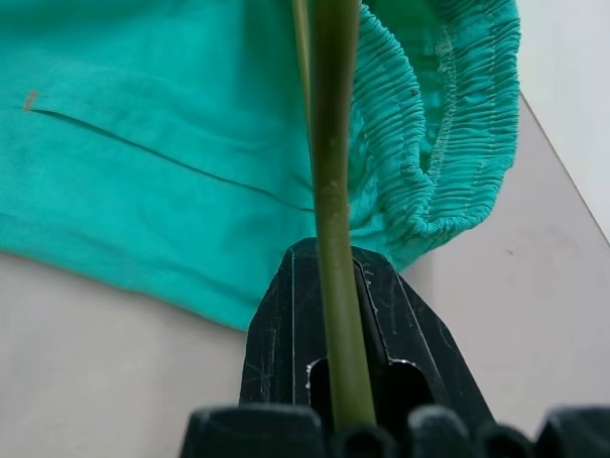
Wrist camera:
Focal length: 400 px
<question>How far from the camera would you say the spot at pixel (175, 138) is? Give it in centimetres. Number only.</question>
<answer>15.9</answer>
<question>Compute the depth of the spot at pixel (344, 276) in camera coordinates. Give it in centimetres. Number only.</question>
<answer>6.3</answer>
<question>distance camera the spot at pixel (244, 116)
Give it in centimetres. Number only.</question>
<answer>16.3</answer>
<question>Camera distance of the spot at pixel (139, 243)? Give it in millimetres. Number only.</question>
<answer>144</answer>
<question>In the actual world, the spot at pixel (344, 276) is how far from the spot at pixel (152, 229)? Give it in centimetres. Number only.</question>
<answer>10.6</answer>
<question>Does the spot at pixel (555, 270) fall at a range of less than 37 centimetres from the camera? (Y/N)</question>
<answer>Y</answer>
